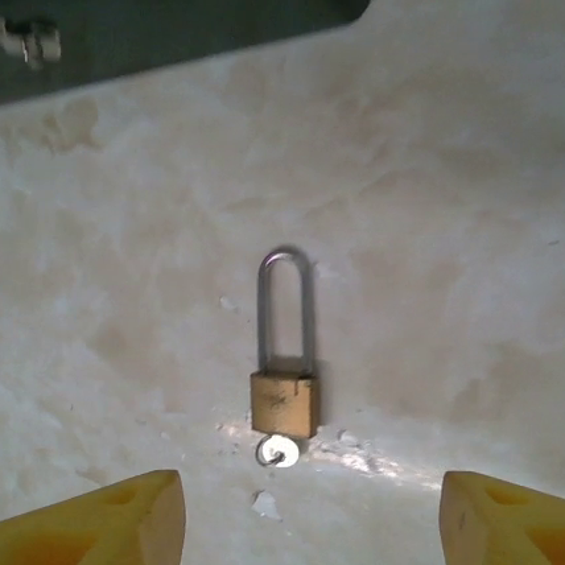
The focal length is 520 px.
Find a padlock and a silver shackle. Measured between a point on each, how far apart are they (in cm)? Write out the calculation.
Padlock: pixel (284, 395), depth ≈ 22.1 cm
Silver shackle: pixel (287, 252), depth ≈ 22.7 cm
Difference across the image ≈ 6.1 cm
Depth difference = 22.7 − 22.1 = 0.6 cm
Distance = √(difference across the image² + depth difference²) = √(6.1² + 0.6²) = 6.1 cm
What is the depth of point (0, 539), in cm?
6.7
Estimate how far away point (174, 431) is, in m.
0.26
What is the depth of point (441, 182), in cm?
19.7
